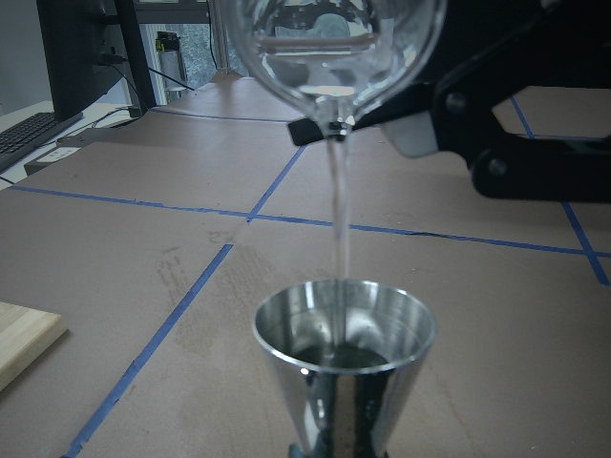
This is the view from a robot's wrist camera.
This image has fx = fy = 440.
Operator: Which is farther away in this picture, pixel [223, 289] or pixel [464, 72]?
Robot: pixel [223, 289]
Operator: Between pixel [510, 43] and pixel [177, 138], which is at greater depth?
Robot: pixel [177, 138]
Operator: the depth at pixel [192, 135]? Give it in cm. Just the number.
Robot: 87.2
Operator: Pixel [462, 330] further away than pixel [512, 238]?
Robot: No.
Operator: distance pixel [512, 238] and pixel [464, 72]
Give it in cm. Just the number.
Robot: 46.4
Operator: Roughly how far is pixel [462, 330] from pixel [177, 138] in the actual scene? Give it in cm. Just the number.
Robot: 65.7
